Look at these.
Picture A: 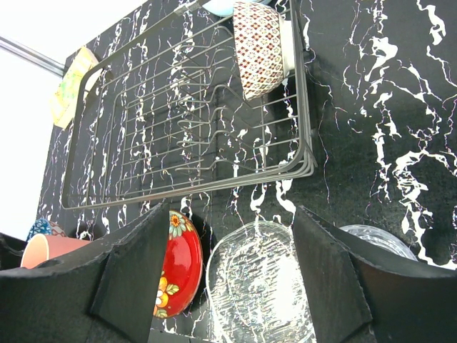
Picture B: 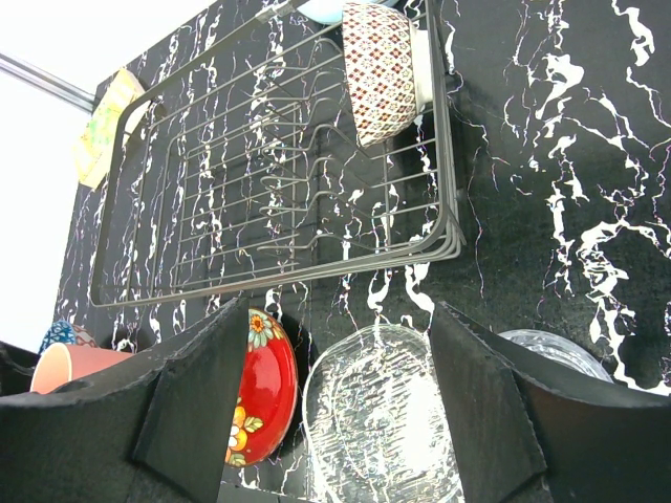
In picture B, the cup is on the left.
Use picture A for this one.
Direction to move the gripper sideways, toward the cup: left.
